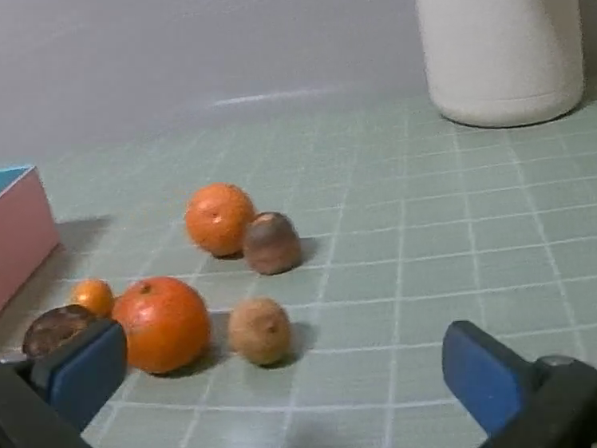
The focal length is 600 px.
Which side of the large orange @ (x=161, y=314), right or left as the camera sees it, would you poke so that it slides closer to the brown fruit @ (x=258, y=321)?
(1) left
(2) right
1
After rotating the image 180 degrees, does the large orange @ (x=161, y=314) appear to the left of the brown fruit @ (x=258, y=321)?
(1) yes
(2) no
2
